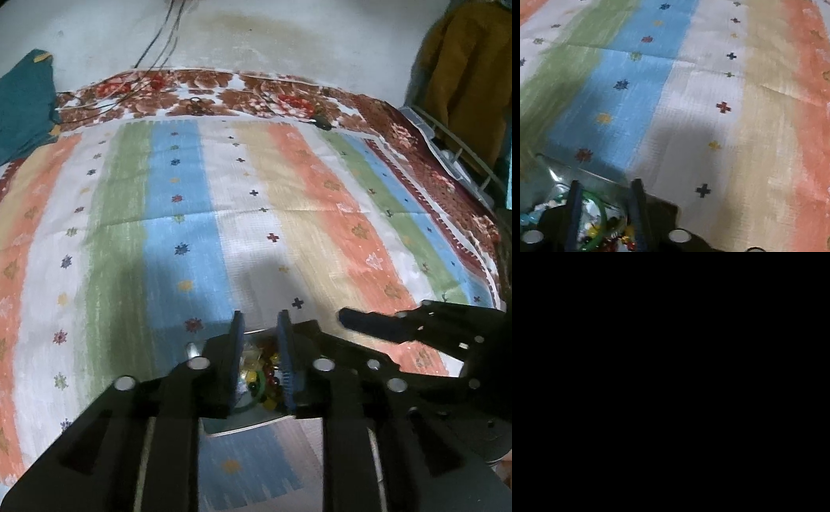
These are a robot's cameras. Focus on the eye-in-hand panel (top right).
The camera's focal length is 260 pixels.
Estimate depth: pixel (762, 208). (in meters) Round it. Roughly 0.26 m
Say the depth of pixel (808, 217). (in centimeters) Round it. Roughly 25 cm
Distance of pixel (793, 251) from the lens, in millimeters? Roughly 230 mm
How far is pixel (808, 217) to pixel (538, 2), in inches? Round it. Roughly 26 in
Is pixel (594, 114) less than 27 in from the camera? Yep
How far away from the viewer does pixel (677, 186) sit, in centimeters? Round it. Roughly 27 cm
